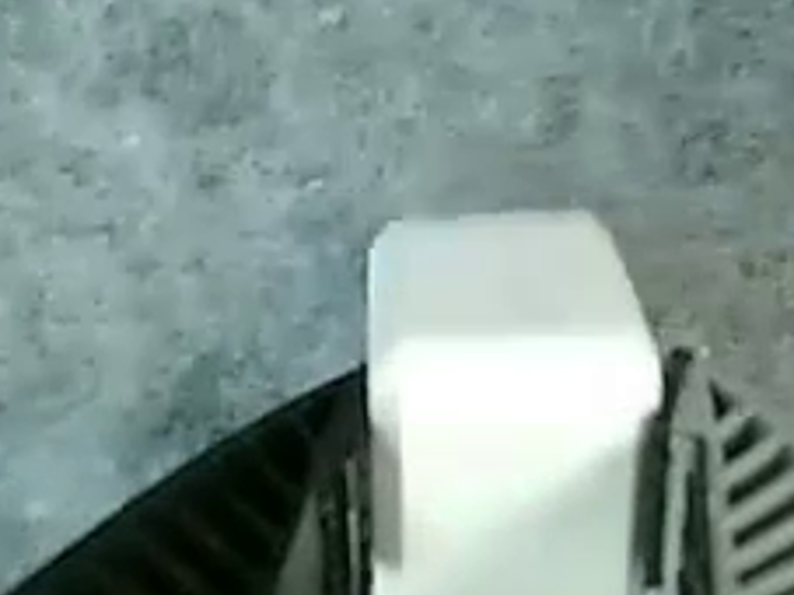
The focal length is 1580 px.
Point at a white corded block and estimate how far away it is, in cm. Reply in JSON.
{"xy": [515, 358], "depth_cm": 11.9}
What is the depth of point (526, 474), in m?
0.12
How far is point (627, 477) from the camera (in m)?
0.12
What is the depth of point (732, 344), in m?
0.16
